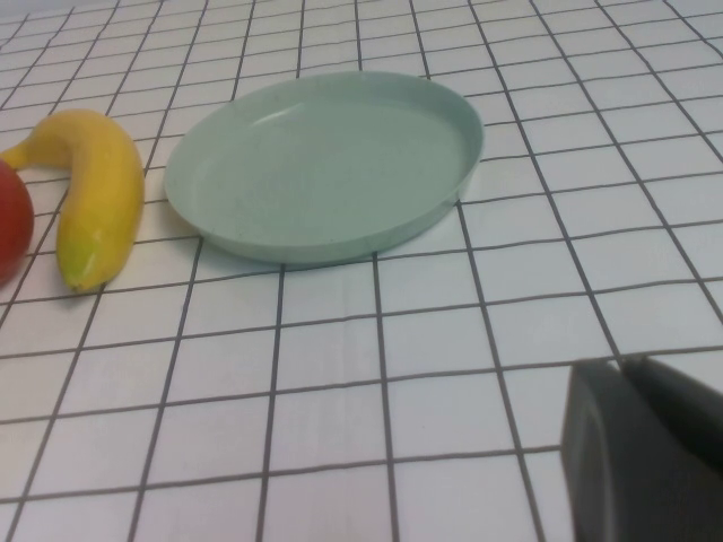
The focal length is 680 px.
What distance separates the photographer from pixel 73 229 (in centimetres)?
32.8

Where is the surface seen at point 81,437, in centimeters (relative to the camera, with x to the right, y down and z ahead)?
(-10.9, 6.4, 27.6)

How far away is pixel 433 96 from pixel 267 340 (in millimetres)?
196

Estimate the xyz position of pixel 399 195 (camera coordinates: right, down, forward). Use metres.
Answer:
(0.025, -0.044, 0.360)

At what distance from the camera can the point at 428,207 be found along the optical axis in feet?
1.143

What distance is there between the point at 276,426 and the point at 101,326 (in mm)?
110

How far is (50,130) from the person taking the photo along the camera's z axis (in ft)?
1.376

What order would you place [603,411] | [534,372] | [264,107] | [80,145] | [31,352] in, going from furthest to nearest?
1. [264,107]
2. [80,145]
3. [31,352]
4. [534,372]
5. [603,411]

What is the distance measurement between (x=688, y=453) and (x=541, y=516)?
0.154 metres

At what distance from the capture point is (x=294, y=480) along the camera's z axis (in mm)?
249

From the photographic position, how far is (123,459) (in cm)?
26.6

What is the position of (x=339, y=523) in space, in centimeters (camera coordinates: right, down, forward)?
(-0.4, 8.4, 23.4)

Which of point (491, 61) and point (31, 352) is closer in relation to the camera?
point (31, 352)

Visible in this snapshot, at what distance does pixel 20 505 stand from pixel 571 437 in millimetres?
222

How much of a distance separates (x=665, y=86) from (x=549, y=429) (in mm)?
262

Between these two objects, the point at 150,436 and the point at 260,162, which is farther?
the point at 260,162

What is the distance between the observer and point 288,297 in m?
0.320

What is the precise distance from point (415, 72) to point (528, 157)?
12.6cm

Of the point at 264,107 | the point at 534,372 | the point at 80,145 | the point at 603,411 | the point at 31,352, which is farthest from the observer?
the point at 264,107

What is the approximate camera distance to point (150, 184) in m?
0.404

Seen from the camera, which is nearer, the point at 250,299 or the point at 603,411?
the point at 603,411

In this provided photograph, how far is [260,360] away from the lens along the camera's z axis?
294 mm

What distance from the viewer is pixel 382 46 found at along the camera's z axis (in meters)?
0.501
